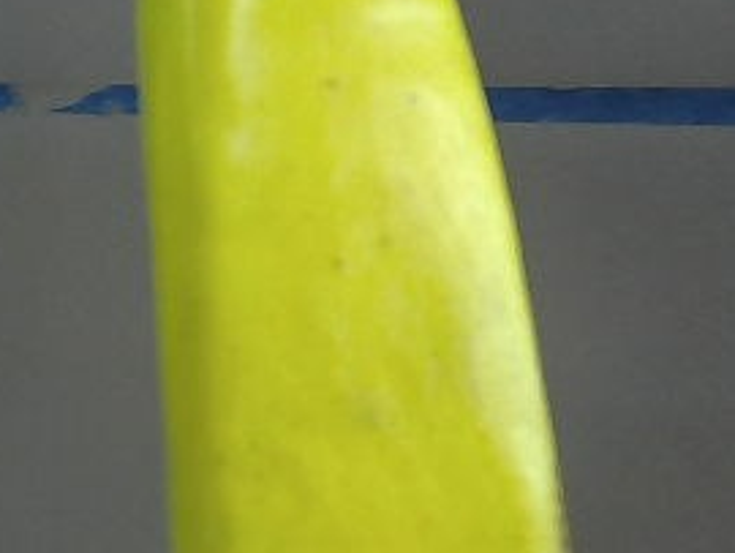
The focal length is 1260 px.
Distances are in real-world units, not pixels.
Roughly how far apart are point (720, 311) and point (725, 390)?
21mm

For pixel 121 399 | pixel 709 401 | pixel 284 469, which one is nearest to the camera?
pixel 284 469

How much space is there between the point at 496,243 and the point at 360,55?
0.021 meters

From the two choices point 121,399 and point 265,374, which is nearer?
point 265,374

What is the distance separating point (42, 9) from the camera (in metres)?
0.410

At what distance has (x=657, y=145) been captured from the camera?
1.144 feet

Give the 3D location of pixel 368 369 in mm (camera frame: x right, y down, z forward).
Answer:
(0, 8, 107)

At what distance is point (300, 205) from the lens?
0.110 metres

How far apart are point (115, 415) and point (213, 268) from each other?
0.295 metres

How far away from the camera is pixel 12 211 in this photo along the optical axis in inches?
16.13

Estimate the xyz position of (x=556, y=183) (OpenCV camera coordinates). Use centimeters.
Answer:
(5.2, -2.6, 35.6)

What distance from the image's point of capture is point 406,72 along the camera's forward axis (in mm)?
115

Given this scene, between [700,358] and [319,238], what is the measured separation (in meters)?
0.252

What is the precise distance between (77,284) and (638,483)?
0.182 metres

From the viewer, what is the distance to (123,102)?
39.9cm

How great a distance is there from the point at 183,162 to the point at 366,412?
0.093ft

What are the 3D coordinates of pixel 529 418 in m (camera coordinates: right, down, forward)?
(0.014, 0.012, 0.112)

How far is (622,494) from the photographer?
34.7cm

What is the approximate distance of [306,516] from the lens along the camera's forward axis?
10.5 centimetres

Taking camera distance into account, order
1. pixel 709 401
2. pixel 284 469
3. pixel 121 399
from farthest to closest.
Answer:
pixel 121 399
pixel 709 401
pixel 284 469

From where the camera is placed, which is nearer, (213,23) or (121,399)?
(213,23)

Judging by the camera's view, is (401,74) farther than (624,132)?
No

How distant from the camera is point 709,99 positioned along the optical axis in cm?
34.5
